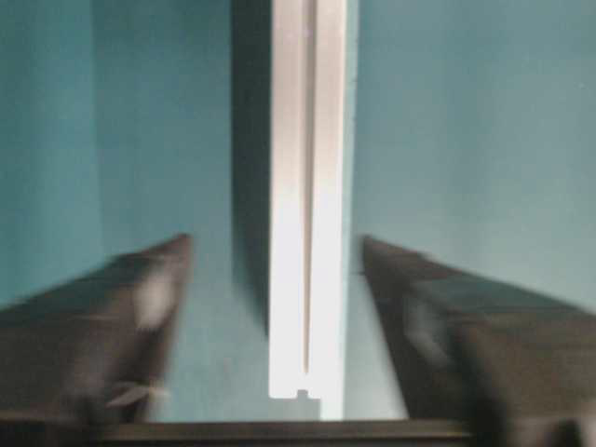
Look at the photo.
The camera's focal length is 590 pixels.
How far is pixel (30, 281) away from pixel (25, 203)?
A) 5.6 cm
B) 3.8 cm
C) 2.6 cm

B) 3.8 cm

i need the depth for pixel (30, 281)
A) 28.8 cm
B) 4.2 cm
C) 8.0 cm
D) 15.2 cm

A) 28.8 cm

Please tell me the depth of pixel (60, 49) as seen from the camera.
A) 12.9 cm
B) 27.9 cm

B) 27.9 cm

